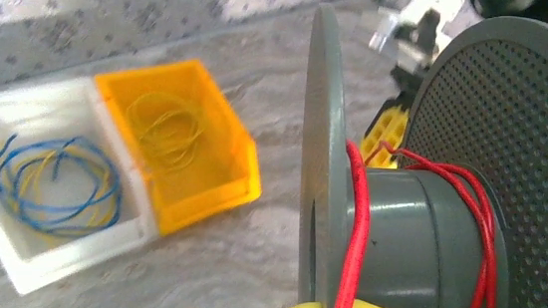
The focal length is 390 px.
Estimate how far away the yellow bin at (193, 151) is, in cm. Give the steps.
Actual span ≈ 18.3 cm
Opposite edges: (155, 66), (217, 211)
Span in pixels = √((217 - 155)² + (211 - 66)²) = 158 px
Distance from the camera = focal length · actual span / span in pixels = 390 · 18.3 / 158 = 45.2 cm
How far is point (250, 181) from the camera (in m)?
0.448
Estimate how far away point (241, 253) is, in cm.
44.6
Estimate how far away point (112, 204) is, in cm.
41.2
